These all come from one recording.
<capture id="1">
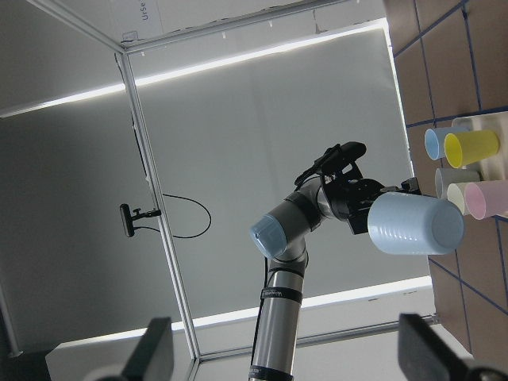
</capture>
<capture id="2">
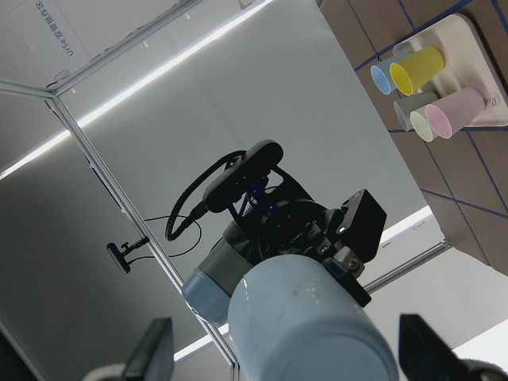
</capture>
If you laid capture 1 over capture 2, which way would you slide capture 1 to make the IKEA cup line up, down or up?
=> up
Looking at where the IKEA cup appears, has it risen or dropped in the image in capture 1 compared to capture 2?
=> dropped
